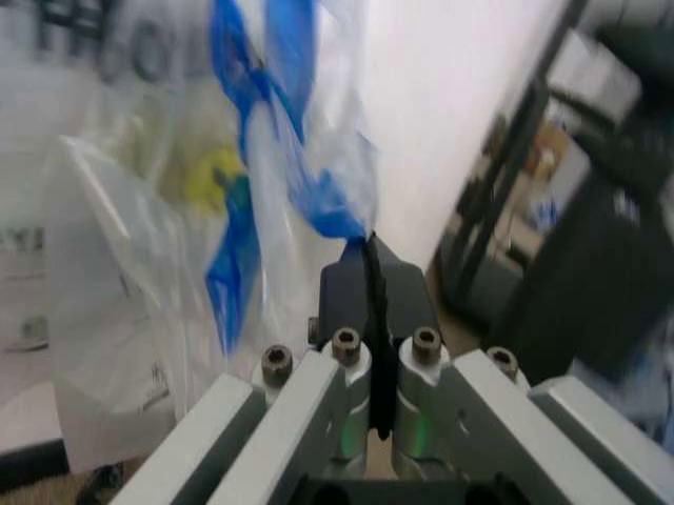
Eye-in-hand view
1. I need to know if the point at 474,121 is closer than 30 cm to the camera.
No
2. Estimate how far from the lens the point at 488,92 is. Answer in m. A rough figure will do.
Approximately 0.54 m.
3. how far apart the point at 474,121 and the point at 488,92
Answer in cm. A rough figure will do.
My estimate is 4 cm.
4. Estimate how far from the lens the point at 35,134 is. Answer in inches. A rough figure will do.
Approximately 9 in.
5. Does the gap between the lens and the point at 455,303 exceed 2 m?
No
